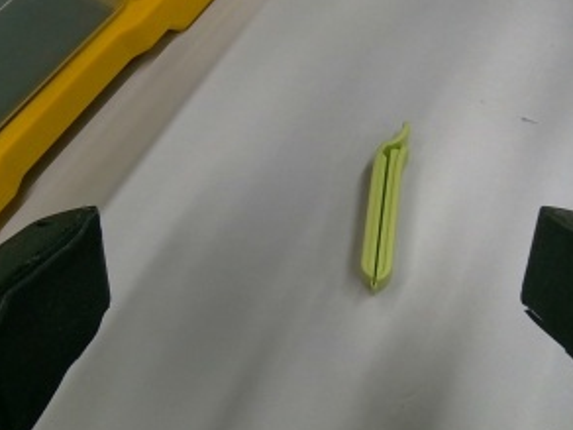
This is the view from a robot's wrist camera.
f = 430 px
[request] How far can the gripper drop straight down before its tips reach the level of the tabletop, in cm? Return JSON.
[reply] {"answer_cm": 4.4}
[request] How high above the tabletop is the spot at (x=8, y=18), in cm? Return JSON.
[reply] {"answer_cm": 5.4}
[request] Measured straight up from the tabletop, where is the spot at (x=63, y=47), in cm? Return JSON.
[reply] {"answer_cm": 3.2}
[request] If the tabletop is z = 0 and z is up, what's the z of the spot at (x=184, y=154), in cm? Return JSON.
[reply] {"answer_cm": 0.0}
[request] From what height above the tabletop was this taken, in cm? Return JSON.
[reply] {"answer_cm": 14.8}
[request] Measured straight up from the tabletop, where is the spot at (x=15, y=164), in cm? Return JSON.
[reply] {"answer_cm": 1.7}
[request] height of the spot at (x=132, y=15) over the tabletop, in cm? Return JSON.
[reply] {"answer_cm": 2.6}
